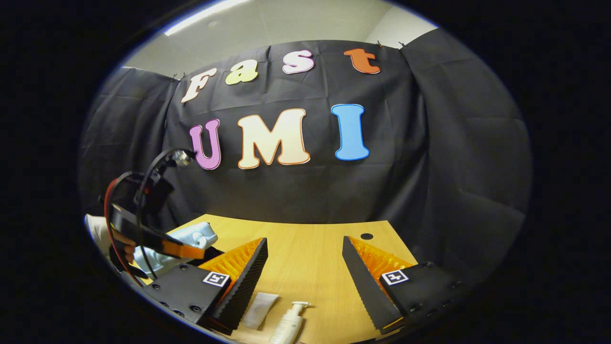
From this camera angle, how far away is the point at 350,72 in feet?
1.991

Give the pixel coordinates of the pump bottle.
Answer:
(288, 325)

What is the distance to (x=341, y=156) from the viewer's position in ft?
2.200

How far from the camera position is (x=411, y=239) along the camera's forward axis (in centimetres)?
68.0

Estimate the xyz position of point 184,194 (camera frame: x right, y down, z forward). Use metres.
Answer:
(-0.848, 0.141, 0.821)

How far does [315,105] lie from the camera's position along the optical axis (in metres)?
0.663

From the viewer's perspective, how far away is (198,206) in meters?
0.823

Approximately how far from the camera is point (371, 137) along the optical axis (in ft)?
2.090

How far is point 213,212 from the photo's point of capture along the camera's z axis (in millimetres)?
816

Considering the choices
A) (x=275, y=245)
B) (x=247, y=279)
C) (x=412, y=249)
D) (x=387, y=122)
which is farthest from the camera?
(x=412, y=249)

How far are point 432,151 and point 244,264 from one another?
0.877 meters

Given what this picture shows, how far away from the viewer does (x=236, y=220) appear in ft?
2.555

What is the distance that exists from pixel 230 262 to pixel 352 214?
702mm

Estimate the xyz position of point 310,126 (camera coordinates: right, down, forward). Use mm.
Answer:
(29, -265, 674)

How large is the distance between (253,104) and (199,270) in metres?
0.822

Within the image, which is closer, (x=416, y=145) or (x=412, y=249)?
(x=416, y=145)

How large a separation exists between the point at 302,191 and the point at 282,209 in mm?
152

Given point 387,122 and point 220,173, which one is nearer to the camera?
point 387,122
